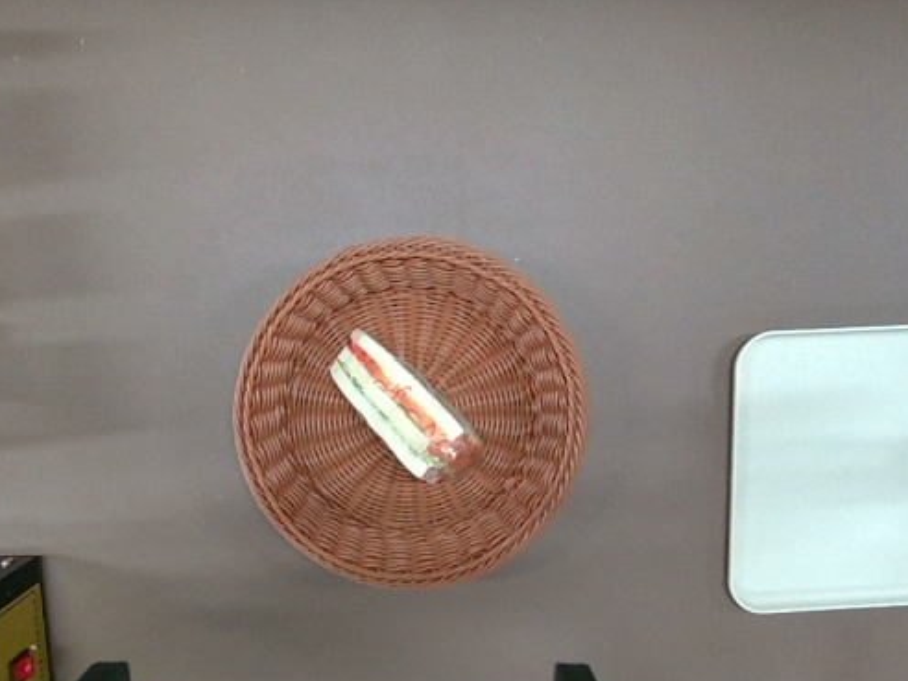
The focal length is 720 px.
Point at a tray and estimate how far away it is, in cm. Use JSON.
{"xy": [859, 508], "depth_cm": 64.1}
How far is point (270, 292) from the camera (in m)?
0.607
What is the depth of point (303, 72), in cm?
57.9
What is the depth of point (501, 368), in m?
0.602
